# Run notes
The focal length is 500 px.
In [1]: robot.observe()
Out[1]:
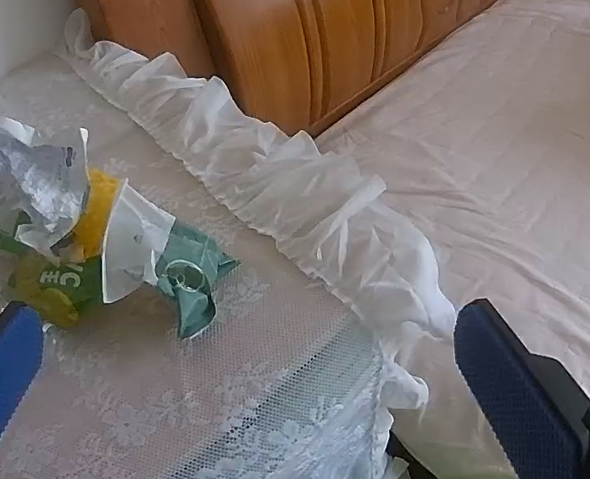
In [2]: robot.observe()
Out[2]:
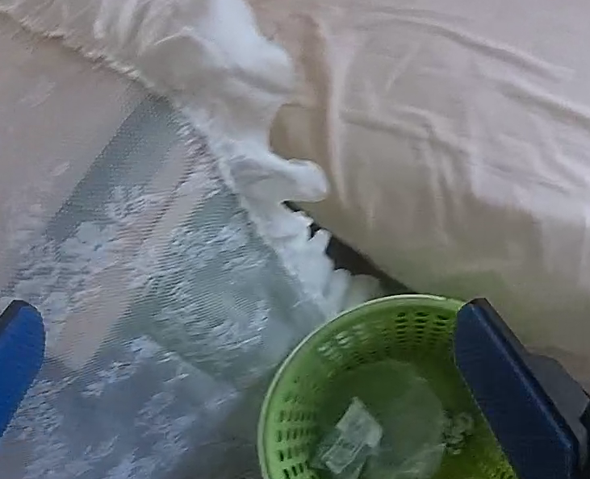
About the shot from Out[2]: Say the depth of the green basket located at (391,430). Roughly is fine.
~544 mm.
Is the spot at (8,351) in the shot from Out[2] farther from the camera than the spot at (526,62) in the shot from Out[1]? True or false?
False.
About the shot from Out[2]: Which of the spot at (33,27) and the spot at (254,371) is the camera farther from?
The spot at (254,371).
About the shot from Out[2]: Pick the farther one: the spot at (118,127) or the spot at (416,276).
The spot at (416,276).
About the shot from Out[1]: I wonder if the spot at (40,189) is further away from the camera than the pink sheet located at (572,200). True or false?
False.
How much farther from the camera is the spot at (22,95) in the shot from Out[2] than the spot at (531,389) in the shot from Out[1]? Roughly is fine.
200 mm.
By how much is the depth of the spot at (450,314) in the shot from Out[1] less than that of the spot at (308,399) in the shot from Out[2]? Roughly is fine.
173 mm.
